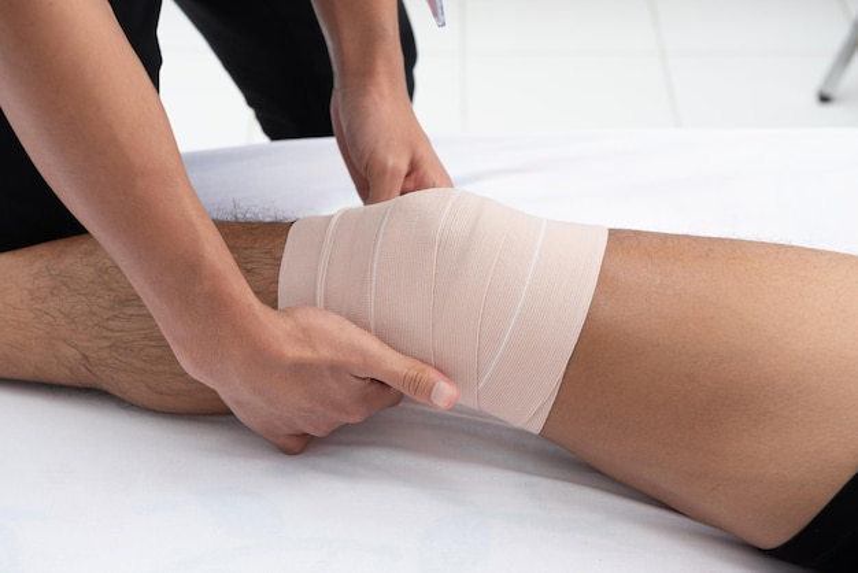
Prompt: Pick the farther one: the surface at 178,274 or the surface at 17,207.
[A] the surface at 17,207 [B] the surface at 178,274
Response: A

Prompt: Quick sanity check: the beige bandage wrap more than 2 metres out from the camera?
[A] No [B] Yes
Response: A

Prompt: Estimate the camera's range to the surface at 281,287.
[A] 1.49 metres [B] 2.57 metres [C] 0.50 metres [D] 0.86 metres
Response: D

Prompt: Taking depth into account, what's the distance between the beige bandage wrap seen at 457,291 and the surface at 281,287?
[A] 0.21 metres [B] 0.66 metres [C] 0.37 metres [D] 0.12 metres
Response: D

